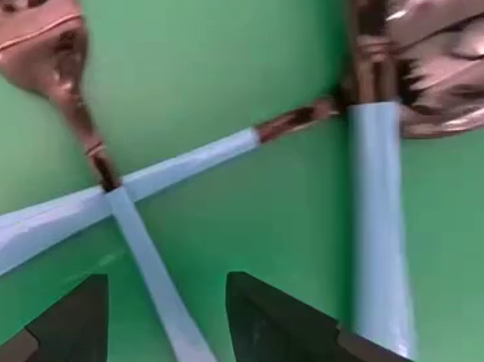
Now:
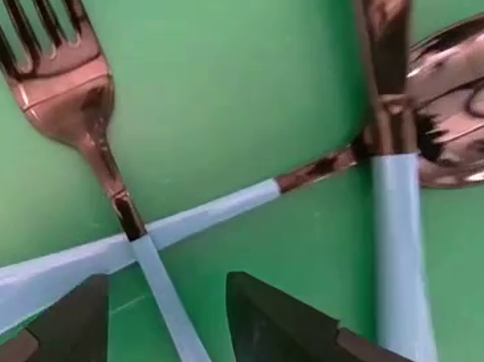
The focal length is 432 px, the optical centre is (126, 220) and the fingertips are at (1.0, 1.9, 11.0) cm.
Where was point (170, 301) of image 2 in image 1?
[148, 255]
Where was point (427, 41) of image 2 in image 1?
out of view
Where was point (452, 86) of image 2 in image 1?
[435, 29]
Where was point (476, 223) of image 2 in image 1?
[454, 171]
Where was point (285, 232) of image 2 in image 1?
[264, 182]
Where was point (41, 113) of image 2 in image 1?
[9, 59]
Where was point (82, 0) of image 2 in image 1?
out of view
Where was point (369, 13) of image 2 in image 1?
out of view
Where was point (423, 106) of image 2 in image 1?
[403, 51]
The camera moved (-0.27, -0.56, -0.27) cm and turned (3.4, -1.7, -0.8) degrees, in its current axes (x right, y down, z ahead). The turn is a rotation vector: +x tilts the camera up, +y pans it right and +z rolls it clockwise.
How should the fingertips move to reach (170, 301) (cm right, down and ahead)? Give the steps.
Same point in image 1: (148, 255)
Lens distortion: small
With the camera's turn undone = (148, 255) rotated by (-3.4, 1.7, 0.8) degrees = (160, 281)
Shift in y = 281 − 301 = -20 px
Pixels from centre = 281 − 220 = 61 px
Depth = (focal length × move down − pixels from centre × move ahead) / shift = (432 × (-0.56) − 61 × (-0.27)) / (-20) = (-241.92 − (-16.47)) / (-20) = -225.45 / (-20) = 11.3 cm
Right of the camera = (x − centre x) × depth / focal length = (170 − 126) × 11.3 / 432 = 1.2 cm
Down from the camera = (y − centre y) × depth / focal length = (301 − 220) × 11.3 / 432 = 2.1 cm
From the fingertips = (right, down, depth) − fingertips = (1.2, 2.1, 11.3) − (1.0, 1.9, 11.0) = (0.2, 0.2, 0.3) cm
Between the fingers? yes
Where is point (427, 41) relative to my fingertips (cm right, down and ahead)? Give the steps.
Same point in image 1: out of view, so can't triangulate
Depth by eye ≈ 10.7 cm
Right of the camera ≈ 7.6 cm
Down from the camera ≈ -4.5 cm
From the fingertips = (right, down, depth) − fingertips = (7.6, -4.5, 10.7) − (1.0, 1.9, 11.0) = (6.6, -6.4, -0.3) cm
Between the fingers? no
